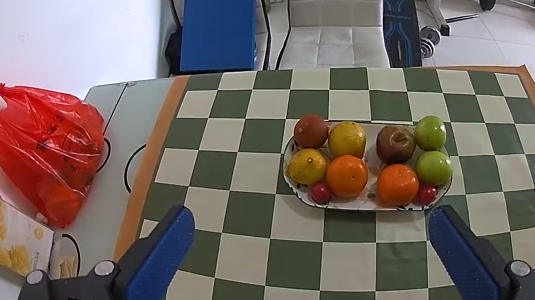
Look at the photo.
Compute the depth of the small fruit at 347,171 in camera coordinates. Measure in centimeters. In this image, the depth of the small fruit at 347,171 is roughly 40.4 cm.
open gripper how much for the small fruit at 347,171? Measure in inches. The width across the small fruit at 347,171 works out to 2.4 in.
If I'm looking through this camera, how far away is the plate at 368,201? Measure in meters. The plate at 368,201 appears at a camera distance of 0.421 m.
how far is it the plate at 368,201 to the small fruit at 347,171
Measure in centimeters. The distance of the plate at 368,201 from the small fruit at 347,171 is about 6.4 cm.
